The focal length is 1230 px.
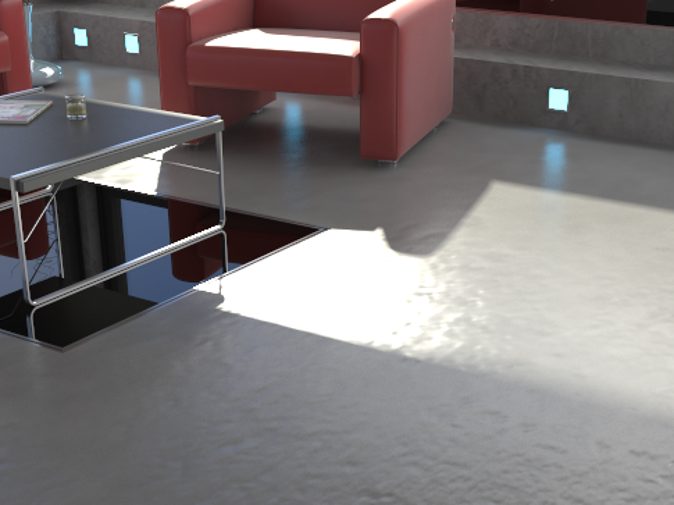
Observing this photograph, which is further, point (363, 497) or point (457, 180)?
point (457, 180)

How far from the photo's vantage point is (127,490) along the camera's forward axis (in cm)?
291

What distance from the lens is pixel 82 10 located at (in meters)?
8.10

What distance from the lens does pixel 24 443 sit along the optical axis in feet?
10.3

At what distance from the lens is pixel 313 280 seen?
4260 millimetres

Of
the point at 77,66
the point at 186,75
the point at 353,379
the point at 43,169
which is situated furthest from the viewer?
the point at 77,66

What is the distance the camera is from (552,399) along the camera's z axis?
336cm

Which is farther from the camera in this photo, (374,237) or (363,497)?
(374,237)

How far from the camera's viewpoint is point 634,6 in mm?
6339

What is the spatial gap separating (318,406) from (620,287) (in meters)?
1.36

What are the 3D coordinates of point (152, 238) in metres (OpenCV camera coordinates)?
(-0.70, -0.05, 4.71)

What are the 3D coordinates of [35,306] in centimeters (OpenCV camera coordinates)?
(-98, 18, 405)

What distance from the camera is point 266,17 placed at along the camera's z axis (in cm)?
636

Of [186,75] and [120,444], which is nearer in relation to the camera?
[120,444]

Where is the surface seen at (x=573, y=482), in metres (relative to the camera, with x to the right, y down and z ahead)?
(0.57, 0.55, 2.93)

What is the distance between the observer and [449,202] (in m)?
5.13

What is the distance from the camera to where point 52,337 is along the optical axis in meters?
3.80

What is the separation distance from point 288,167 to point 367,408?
2481mm

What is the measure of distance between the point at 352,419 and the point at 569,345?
82cm

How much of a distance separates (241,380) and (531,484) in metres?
0.96

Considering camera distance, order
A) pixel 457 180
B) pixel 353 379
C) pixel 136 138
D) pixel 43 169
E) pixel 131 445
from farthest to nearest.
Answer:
1. pixel 457 180
2. pixel 136 138
3. pixel 43 169
4. pixel 353 379
5. pixel 131 445

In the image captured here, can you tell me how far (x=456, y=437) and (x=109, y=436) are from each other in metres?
0.90

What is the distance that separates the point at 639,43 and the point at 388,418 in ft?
12.3
